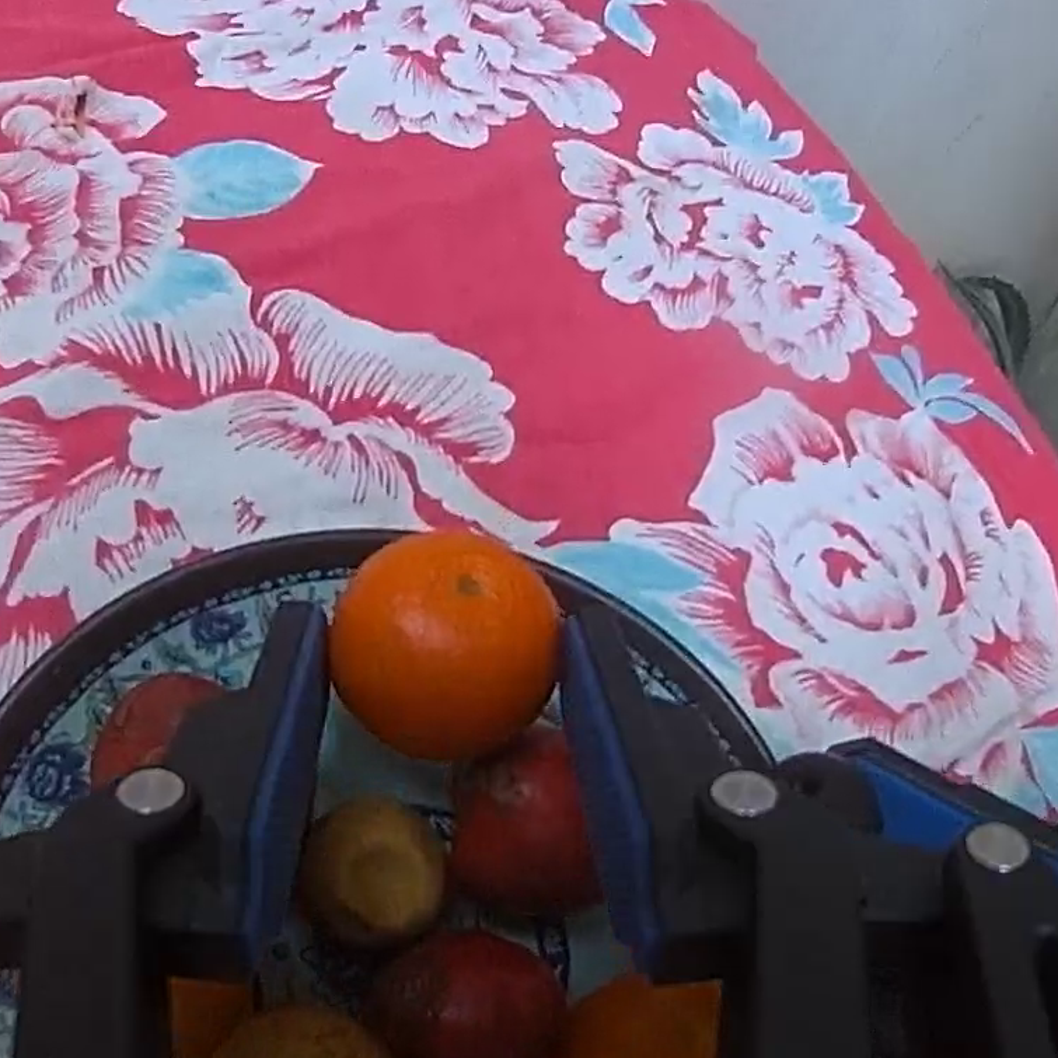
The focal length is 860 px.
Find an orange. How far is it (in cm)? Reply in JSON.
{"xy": [444, 629], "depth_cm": 11.1}
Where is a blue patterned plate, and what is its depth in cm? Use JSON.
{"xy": [203, 617], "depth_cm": 13.8}
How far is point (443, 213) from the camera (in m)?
0.228
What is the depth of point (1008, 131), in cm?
52.8
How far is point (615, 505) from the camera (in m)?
0.186
